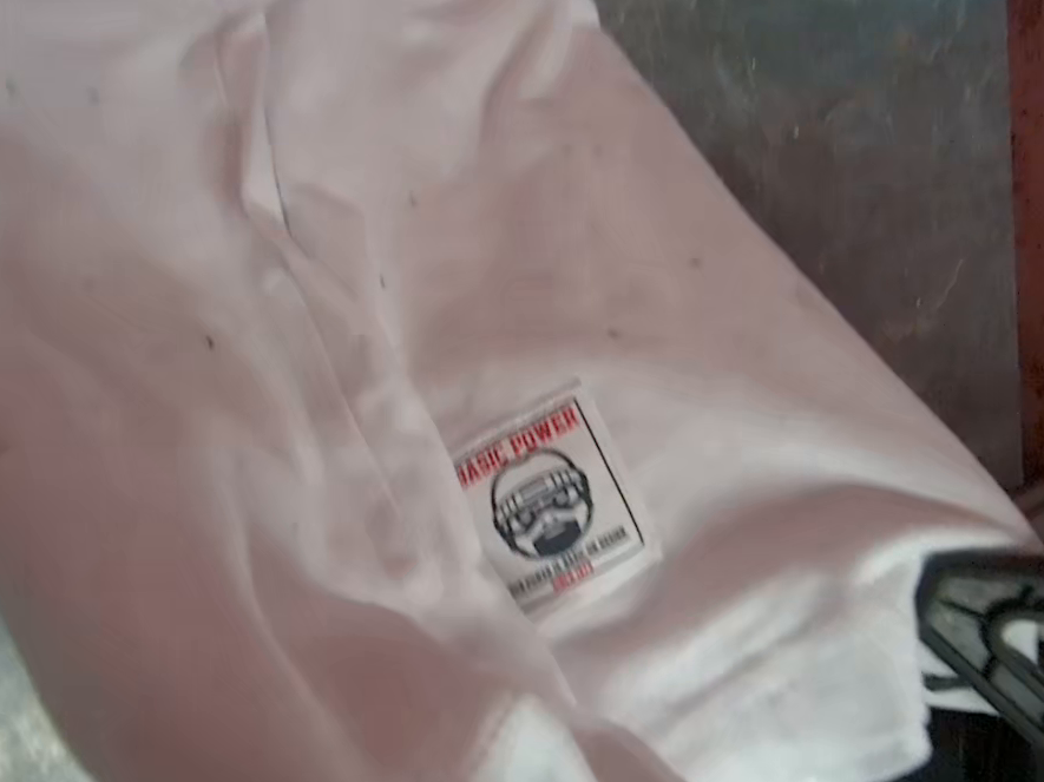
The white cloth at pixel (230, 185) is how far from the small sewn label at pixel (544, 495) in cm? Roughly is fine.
about 11 cm

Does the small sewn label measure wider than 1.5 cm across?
yes

